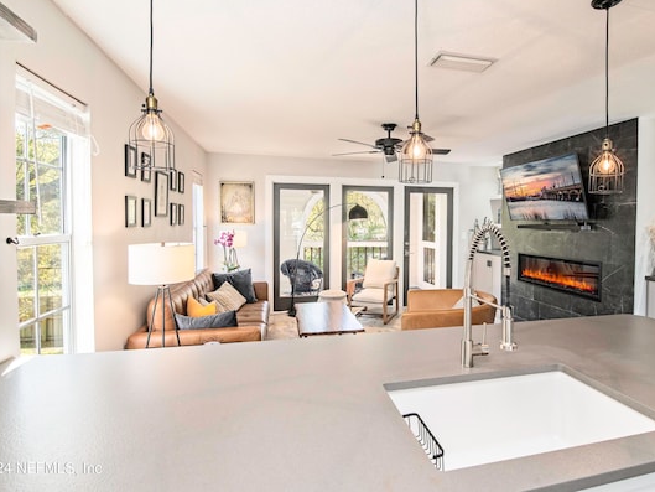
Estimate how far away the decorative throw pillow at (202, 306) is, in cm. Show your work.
Endpoints: (186, 306), (217, 306)
Physical size ≈ 26.2 cm
Size in the image = 217 − 186 = 31 px
Focal length ≈ 370 px
Depth = focal length × physical size / size in the image = 370 × 26.2 / 31 = 312.7 cm
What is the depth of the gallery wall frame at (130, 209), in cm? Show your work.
Endpoints: (131, 195), (130, 227)
Physical size ≈ 23.9 cm
Size in the image = √((131 − 130)² + (227 − 195)²) = 32 px
Depth = focal length × physical size / size in the image = 370 × 23.9 / 32 = 276.3 cm
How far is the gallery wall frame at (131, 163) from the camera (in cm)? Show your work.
Endpoints: (131, 144), (131, 177)
Physical size ≈ 24.1 cm
Size in the image = 177 − 144 = 33 px
Depth = focal length × physical size / size in the image = 370 × 24.1 / 33 = 270.2 cm
